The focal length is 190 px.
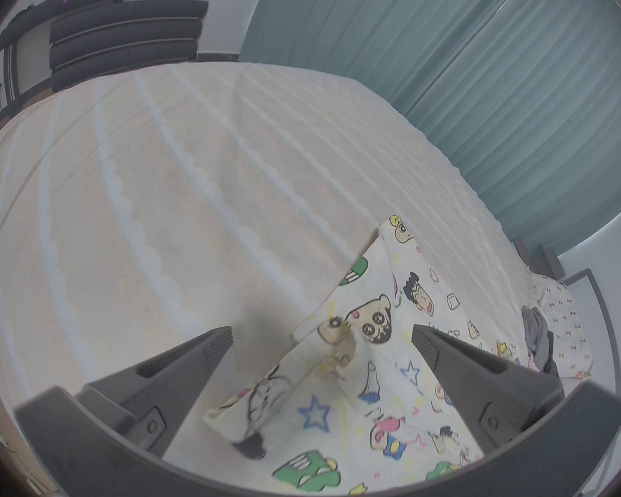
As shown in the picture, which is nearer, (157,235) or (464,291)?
(157,235)

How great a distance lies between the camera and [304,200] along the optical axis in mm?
215

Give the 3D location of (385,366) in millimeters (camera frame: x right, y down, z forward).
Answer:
(63, 103, 144)

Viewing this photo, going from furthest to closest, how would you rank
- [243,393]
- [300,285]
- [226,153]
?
[226,153]
[300,285]
[243,393]

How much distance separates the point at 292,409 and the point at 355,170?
31.7 centimetres

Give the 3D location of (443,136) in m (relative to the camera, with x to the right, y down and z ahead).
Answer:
(0.850, -0.714, 0.940)

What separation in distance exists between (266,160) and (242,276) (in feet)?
0.491

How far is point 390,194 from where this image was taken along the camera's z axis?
0.313 meters

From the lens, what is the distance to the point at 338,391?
0.392 ft

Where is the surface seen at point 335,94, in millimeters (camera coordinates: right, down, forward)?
(76, -484, 492)

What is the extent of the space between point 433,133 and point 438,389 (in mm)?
1366

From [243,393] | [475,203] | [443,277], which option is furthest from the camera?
[475,203]

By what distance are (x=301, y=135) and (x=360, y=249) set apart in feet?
0.689

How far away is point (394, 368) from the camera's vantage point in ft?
0.481

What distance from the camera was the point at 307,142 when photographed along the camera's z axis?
0.278m

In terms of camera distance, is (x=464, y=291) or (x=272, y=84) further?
(x=272, y=84)

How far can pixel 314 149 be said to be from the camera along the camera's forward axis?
0.907ft

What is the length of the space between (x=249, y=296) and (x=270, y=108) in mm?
324

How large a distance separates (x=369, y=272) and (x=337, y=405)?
116mm

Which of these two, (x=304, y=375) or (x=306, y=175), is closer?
(x=304, y=375)

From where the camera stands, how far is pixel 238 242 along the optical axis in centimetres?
15.9

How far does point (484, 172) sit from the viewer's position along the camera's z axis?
2.985 ft

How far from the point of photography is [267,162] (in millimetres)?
220
